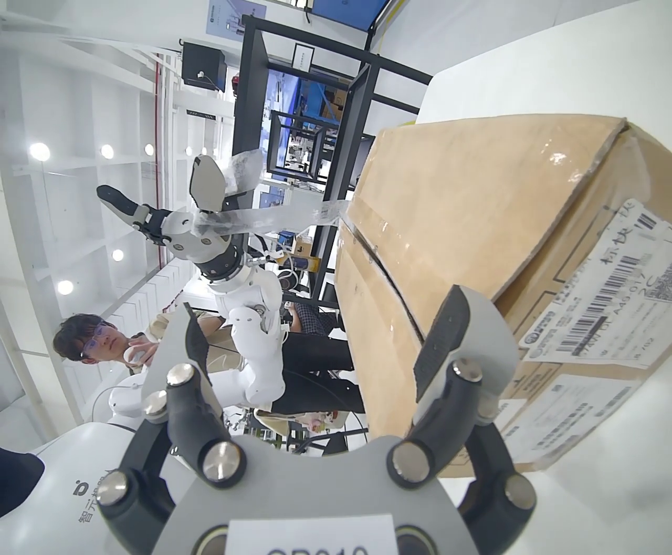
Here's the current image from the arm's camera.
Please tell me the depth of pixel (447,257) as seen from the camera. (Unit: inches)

5.8 inches.

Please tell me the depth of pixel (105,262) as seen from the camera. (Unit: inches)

161.5 inches.

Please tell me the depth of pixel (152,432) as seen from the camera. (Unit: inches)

2.7 inches.

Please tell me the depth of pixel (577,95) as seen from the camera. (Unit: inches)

9.2 inches.

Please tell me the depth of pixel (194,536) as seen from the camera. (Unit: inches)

1.8 inches.

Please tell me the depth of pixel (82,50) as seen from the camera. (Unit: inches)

115.9 inches.

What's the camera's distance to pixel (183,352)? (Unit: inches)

3.4 inches.

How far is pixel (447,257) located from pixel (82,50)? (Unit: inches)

210.4 inches.

